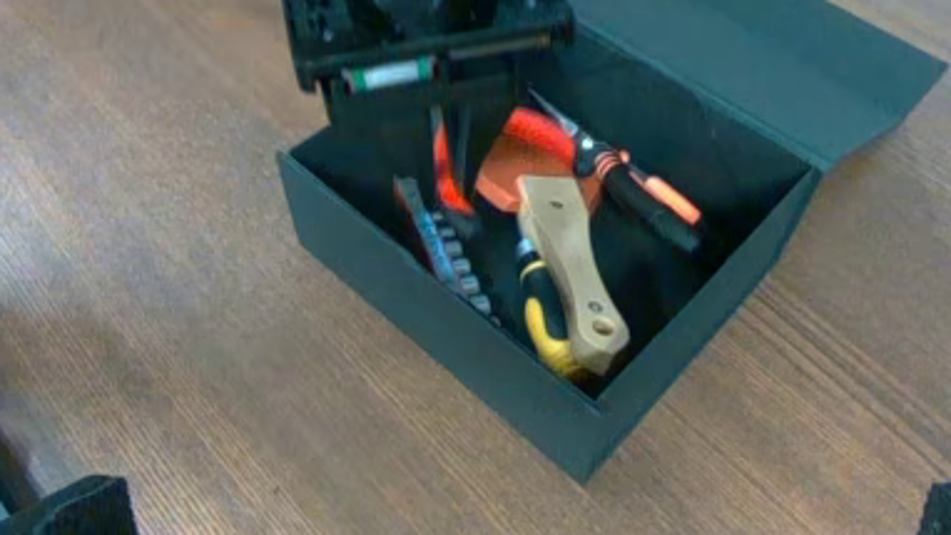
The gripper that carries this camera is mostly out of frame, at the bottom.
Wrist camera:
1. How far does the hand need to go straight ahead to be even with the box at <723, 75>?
15.2 in.
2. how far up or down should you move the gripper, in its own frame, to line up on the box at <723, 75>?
Down 1.7 in.
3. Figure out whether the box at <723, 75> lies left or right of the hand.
Right.
